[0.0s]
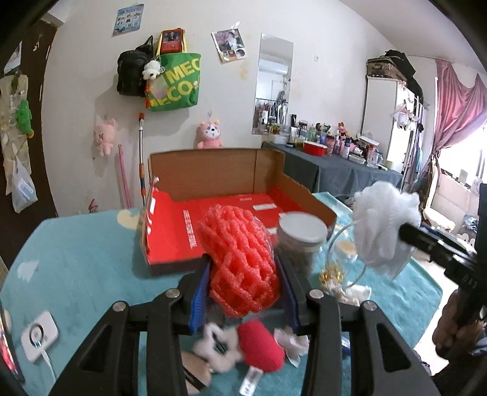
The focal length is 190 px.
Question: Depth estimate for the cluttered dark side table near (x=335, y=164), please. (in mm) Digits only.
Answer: 969

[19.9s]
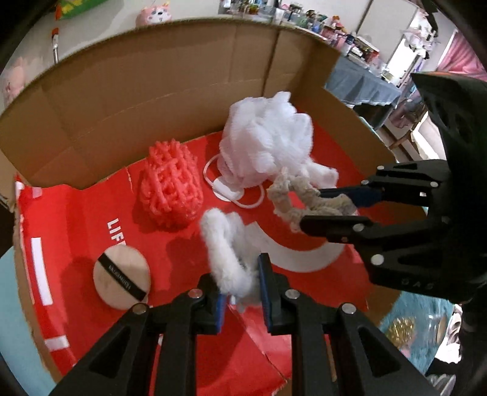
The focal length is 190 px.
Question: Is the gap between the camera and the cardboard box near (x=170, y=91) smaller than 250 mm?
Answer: yes

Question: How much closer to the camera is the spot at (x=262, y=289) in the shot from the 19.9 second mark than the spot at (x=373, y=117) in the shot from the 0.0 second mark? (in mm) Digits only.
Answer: 1374

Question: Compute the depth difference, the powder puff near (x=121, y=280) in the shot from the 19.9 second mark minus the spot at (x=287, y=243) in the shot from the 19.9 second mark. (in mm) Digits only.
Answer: -52

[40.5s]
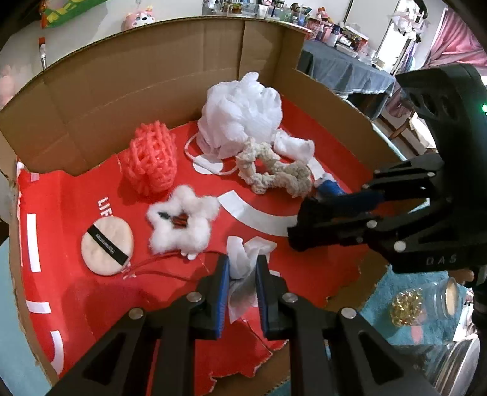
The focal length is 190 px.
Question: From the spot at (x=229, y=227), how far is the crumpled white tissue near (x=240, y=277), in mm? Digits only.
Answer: 60

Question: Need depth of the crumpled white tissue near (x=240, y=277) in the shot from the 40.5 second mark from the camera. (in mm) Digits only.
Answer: 109

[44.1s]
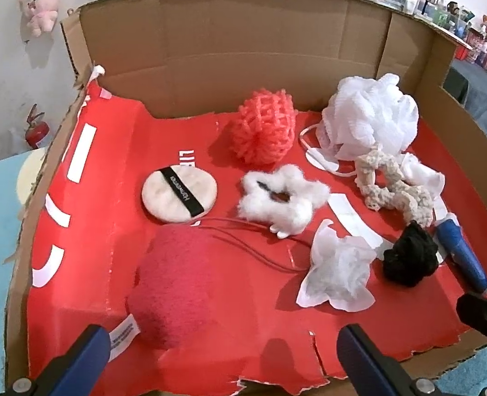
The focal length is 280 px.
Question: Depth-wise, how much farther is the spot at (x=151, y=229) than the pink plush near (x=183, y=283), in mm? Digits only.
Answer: 52

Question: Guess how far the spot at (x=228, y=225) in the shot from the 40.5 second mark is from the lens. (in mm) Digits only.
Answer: 165

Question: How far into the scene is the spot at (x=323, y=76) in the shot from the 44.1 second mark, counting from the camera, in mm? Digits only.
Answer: 263

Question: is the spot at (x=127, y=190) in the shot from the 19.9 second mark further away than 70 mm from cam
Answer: yes

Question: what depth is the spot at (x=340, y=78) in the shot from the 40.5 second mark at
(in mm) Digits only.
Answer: 675

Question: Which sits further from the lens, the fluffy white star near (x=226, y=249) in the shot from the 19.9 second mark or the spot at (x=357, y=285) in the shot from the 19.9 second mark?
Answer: spot at (x=357, y=285) in the shot from the 19.9 second mark

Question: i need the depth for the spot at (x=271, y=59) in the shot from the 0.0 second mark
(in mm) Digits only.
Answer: 1078

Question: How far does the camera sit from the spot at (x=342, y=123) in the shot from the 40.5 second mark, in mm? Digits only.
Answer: 204

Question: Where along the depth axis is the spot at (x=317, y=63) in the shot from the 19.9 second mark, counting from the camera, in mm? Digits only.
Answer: 165

